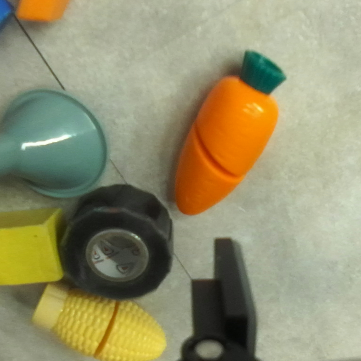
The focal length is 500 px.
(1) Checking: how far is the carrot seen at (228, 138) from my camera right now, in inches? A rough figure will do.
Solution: 8
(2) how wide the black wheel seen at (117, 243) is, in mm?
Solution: 53
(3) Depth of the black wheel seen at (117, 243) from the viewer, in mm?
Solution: 245
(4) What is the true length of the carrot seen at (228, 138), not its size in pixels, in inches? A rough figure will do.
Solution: 3
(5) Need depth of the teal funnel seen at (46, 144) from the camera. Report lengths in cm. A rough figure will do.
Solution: 22
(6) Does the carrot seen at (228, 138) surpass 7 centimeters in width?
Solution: No
